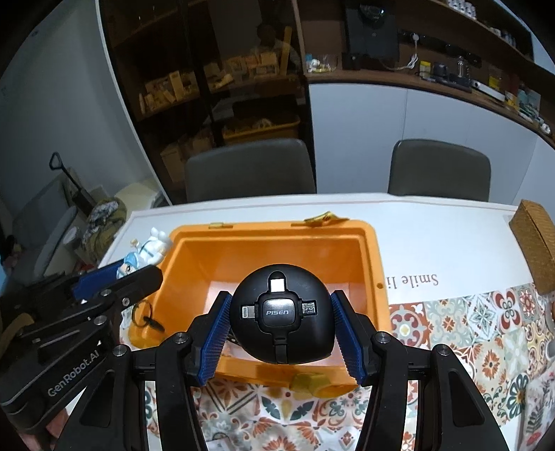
Operator: The orange bin at (x=366, y=241) — depth?
Robot: The estimated depth of the orange bin at (x=366, y=241) from the camera is 246 millimetres.
Operator: what depth is point (x=307, y=339) at
Robot: Looking through the camera, point (x=307, y=339) is about 91 millimetres away.
Operator: Using depth, how far is point (x=230, y=409) from the orange bin at (x=366, y=241)?
Robot: Between point (x=230, y=409) and the orange bin at (x=366, y=241), the distance is 311 millimetres.
Operator: Depth of point (x=230, y=409) from the viewer?
Robot: The camera sees point (x=230, y=409) at a depth of 233 millimetres.
Operator: Compared with point (x=444, y=324), is point (x=409, y=94) farther from the camera?
Robot: Yes
Operator: Tell me whether point (x=270, y=145) is closer to the camera than point (x=286, y=97).
Robot: Yes
Operator: Find the distance between point (x=286, y=185) and the camera.
Robot: In this image, the depth of point (x=286, y=185) is roughly 598 millimetres.
